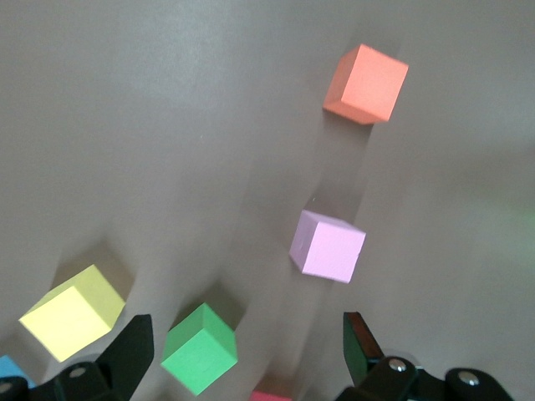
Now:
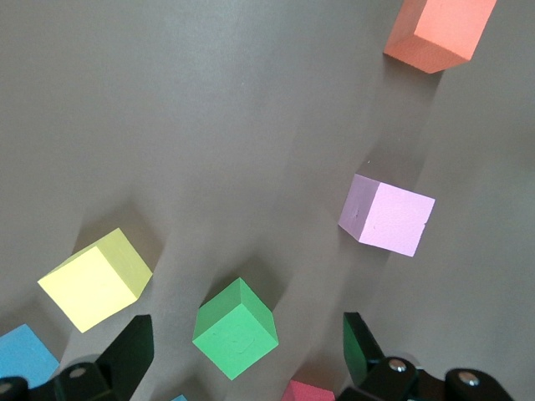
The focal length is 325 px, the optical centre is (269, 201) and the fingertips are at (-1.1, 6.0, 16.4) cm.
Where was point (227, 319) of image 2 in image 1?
[192, 342]
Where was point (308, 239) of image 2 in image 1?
[263, 267]
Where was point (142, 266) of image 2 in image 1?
[115, 297]
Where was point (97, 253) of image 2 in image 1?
[73, 289]
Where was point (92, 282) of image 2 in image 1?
[69, 317]
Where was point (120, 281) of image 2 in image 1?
[95, 313]
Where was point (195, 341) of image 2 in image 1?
[163, 362]
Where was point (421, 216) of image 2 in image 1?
[355, 248]
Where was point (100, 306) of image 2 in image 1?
[77, 337]
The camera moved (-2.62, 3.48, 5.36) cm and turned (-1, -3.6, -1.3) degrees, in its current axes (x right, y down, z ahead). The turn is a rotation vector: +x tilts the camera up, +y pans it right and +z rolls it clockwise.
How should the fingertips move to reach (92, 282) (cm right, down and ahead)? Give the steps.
Match in image 1: (69, 317)
Lens distortion: small
Without the rotation = (69, 317) rotated by (1, 3.6, 1.3) degrees = (95, 303)
Disparity in y = 303 - 282 = 21 px
Pixels from centre = 303 - 201 = 102 px
Depth = (focal length * move down - pixels from centre * move ahead) / disparity = (325 * 3.48 - 102 * 5.36) / 21 = (1131 - 546.72) / 21 = 584.28 / 21 = 27.8 cm
Right of the camera ~ -15.3 cm
Down from the camera ~ 7.0 cm
Offset = (right, down, depth) - fingertips = (-15.3, 7.0, 27.8) - (-1.1, 6.0, 16.4) = (-14.2, 1.0, 11.4) cm
Between the fingers? no
